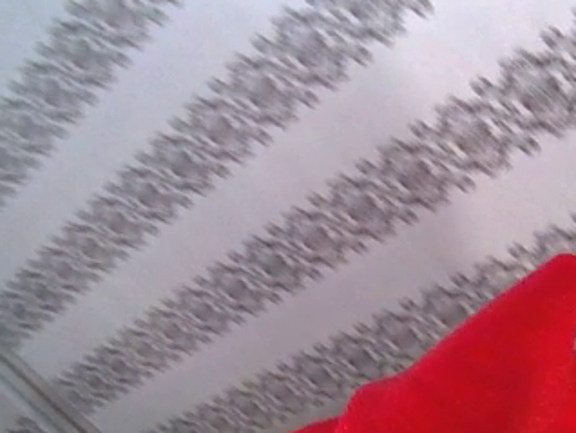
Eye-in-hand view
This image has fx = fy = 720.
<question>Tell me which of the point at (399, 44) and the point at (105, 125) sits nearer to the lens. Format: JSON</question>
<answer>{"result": "point at (399, 44)"}</answer>
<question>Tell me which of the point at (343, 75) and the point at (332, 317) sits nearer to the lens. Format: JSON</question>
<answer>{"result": "point at (343, 75)"}</answer>
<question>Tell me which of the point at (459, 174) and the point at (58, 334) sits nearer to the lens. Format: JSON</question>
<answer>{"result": "point at (459, 174)"}</answer>
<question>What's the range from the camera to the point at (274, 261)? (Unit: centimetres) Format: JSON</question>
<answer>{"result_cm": 71.1}</answer>
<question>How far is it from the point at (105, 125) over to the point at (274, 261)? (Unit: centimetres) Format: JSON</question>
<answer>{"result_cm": 21.1}</answer>
